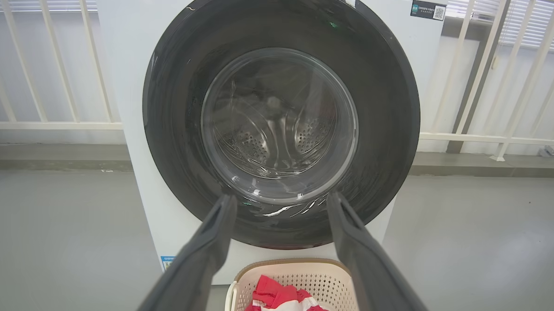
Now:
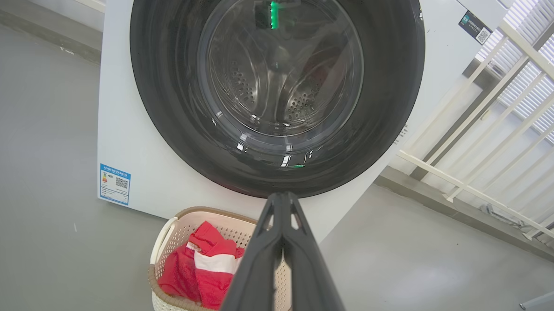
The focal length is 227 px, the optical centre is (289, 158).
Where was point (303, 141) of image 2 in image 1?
[322, 167]
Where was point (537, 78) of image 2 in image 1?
[530, 5]
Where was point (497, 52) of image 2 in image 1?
[474, 1]
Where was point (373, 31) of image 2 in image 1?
[338, 53]
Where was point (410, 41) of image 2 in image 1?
[375, 47]
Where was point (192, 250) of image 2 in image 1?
[258, 307]
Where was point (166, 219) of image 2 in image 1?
[227, 285]
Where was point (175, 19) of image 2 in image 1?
[175, 117]
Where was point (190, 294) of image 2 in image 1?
out of view
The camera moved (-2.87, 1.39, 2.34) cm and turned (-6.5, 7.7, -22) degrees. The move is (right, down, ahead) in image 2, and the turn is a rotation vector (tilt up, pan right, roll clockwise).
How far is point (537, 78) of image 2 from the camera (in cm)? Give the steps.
Match in image 1: (530, 5)
Lens distortion: too large to triangulate
Estimated depth: about 100.3 cm
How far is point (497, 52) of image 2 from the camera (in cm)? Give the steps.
Match in image 1: (474, 1)
Lens distortion: too large to triangulate
Estimated depth: about 100.8 cm
